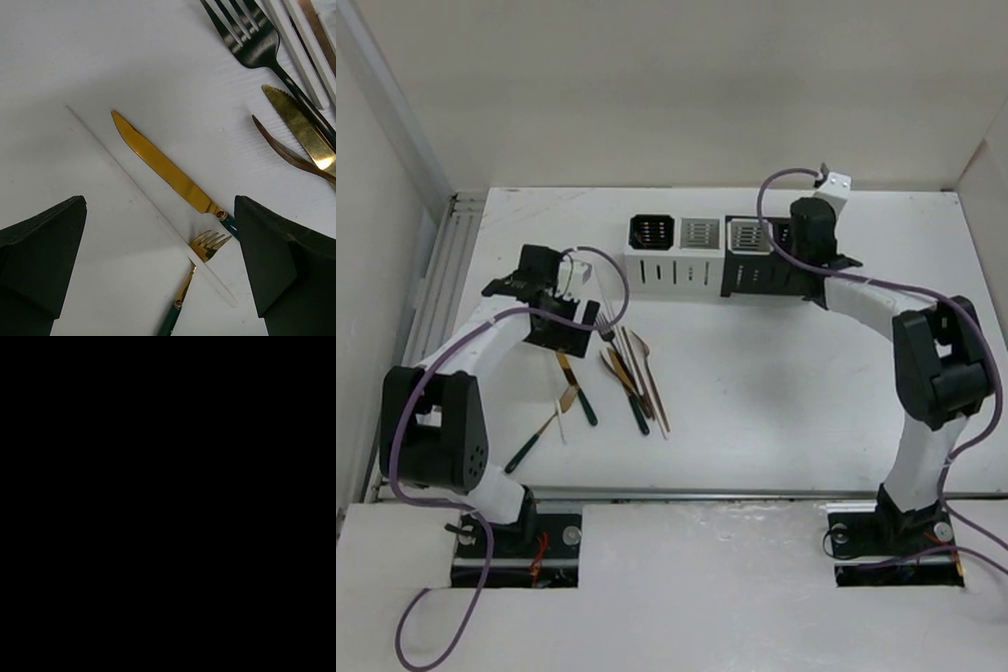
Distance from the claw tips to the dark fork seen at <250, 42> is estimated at 4.3 inches.
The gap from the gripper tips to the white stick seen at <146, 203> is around 2.9 inches.
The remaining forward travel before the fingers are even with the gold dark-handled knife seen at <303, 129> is 2.2 inches.
